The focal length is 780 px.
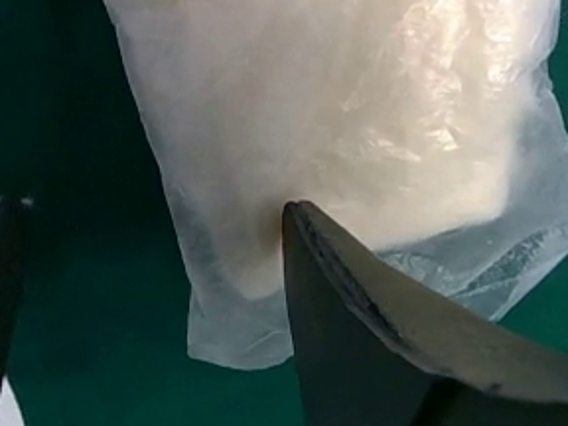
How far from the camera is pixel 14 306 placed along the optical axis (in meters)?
0.139

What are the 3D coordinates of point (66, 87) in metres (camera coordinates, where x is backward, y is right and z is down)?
(-0.146, -0.042, -0.024)

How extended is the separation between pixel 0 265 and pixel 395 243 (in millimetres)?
76

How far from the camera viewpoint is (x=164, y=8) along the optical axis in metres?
0.124

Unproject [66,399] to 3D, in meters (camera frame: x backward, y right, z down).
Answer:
(-0.177, -0.050, 0.042)

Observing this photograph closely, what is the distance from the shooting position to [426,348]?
3.27 inches

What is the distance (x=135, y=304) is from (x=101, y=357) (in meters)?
0.015

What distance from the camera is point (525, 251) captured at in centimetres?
17.7

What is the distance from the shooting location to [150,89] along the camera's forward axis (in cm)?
13.2

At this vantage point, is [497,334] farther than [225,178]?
No

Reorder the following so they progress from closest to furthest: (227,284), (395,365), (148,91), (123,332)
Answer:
1. (395,365)
2. (148,91)
3. (227,284)
4. (123,332)

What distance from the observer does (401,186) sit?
150 millimetres

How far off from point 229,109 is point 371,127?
0.085ft

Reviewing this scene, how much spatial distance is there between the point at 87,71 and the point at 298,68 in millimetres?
43

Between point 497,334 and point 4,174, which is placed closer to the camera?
point 497,334

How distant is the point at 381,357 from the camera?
83 mm

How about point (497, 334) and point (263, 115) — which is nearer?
point (497, 334)

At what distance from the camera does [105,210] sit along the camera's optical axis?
0.160 metres

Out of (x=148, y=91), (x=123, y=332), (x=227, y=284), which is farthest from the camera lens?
(x=123, y=332)

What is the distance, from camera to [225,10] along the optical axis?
123mm

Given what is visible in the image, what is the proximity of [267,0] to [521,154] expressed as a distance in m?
0.065

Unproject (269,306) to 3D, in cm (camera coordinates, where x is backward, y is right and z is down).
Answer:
(-16.0, -0.3, 1.9)
